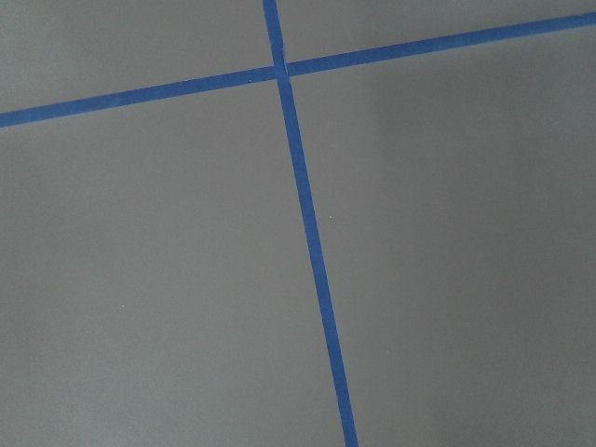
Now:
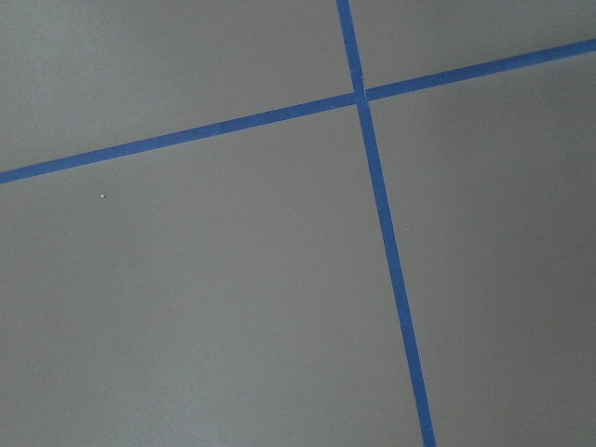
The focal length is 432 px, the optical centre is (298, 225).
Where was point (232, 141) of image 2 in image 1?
[134, 114]
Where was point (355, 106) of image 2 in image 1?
[275, 81]
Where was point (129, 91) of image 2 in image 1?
[8, 50]
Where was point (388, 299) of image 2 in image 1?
[309, 292]
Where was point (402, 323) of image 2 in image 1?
[323, 317]
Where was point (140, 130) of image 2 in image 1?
[21, 98]
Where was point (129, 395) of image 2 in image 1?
[15, 406]
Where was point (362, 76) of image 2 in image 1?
[283, 48]
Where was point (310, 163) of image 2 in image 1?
[225, 143]
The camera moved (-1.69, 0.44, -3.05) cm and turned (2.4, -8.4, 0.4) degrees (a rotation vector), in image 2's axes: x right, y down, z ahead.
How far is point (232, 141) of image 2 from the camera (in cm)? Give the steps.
Same point in image 1: (134, 114)
Lens distortion: small
Corrected for the turn = (134, 114) rotated by (-2.4, 8.4, -0.4) degrees = (204, 138)
Disparity in x = 204 - 232 = -28 px
Pixels from centre = 204 - 298 = -94 px
Depth = (focal length * move right - pixels from centre * move ahead) / disparity = (432 * (-1.69) - (-94) * (-3.05)) / (-28) = (-730.08 - 286.7) / (-28) = -1016.78 / (-28) = 36.3 cm
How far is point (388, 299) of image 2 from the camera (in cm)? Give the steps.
Same point in image 1: (309, 292)
Lens distortion: small
Corrected for the turn = (309, 292) rotated by (-2.4, 8.4, -0.4) degrees = (374, 312)
Disparity in x = 374 - 388 = -14 px
Pixels from centre = 374 - 298 = 76 px
Depth = (focal length * move right - pixels from centre * move ahead) / disparity = (432 * (-1.69) - 76 * (-3.05)) / (-14) = (-730.08 - (-231.8)) / (-14) = -498.28 / (-14) = 35.6 cm
